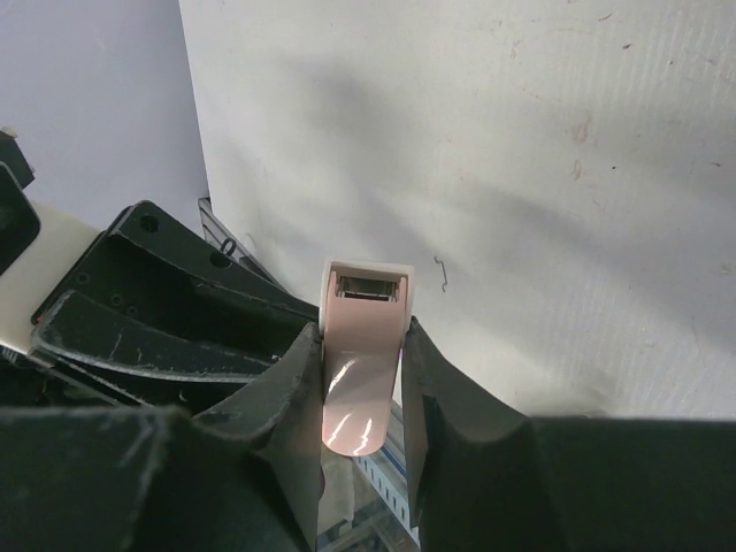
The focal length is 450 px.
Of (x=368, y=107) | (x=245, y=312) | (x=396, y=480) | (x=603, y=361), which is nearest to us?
(x=603, y=361)

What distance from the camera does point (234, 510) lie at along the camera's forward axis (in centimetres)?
5.1

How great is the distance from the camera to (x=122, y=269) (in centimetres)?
18.8

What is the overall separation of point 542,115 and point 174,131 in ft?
2.050

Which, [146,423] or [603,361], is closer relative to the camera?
[146,423]

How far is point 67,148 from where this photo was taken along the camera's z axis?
1.952 feet

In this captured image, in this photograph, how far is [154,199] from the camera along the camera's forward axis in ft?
2.237

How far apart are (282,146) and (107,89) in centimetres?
38.0

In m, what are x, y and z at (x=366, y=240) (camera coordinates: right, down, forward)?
(-0.002, -0.025, 0.297)

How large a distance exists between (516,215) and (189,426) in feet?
0.563

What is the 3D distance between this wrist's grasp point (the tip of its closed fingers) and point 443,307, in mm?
104

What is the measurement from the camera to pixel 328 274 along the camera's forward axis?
0.132 meters

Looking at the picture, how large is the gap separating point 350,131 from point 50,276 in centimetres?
17.9

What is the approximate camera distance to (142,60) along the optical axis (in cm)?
59.8

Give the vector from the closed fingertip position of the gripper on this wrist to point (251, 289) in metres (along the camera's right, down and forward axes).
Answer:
(-0.050, -0.013, 0.043)

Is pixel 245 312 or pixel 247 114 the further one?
pixel 247 114

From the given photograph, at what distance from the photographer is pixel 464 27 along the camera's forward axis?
0.603 feet

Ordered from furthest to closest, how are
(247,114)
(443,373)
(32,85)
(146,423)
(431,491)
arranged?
1. (32,85)
2. (247,114)
3. (443,373)
4. (431,491)
5. (146,423)

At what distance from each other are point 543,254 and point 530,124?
2.00 inches

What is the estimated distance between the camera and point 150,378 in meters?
0.178

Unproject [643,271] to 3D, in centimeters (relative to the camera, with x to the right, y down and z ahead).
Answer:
(9.1, -0.2, 14.8)

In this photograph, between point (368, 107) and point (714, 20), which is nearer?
point (714, 20)

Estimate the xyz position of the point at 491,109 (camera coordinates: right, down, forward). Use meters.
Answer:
(0.050, -0.070, 0.184)

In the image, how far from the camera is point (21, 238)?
0.564 feet

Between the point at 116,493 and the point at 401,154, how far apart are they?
229 millimetres

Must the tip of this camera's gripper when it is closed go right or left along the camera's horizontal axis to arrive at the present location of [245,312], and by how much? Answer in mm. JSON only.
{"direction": "left", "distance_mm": 52}

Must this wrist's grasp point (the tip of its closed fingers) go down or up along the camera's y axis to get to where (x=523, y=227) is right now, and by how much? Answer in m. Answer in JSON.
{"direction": "up", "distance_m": 0.039}
